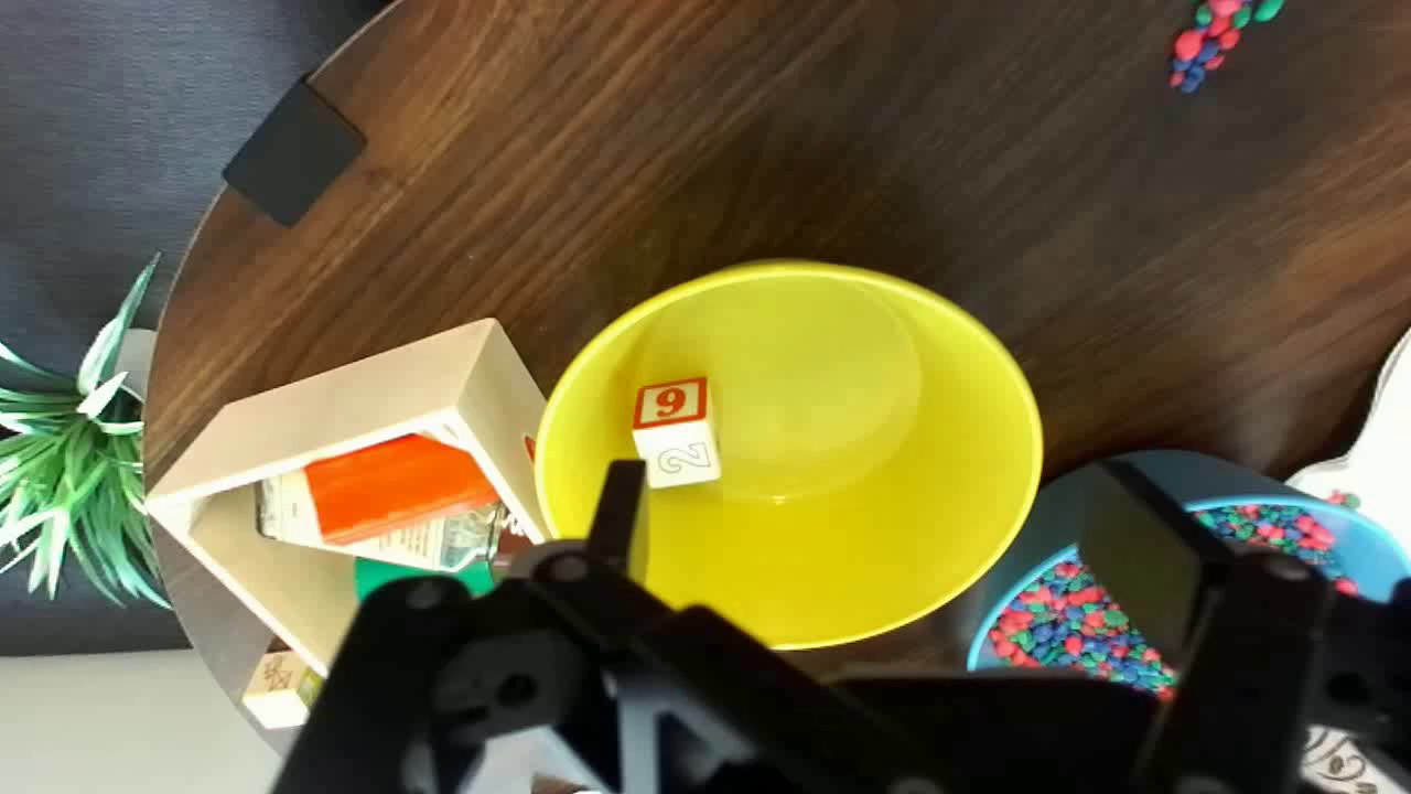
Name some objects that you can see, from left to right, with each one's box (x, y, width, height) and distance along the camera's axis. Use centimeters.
- green potted plant: [0, 254, 168, 353], 91.0 cm
- wooden box: [147, 319, 399, 357], 28.4 cm
- black plastic part: [223, 78, 143, 149], 28.1 cm
- wooden number block: [243, 652, 80, 78], 42.5 cm
- yellow bowl: [536, 261, 506, 387], 35.2 cm
- wooden number block: [633, 377, 88, 112], 30.7 cm
- blue bowl: [967, 494, 444, 176], 32.0 cm
- colorful pebble: [988, 505, 369, 195], 37.0 cm
- colorful pebble: [1174, 30, 30, 31], 25.7 cm

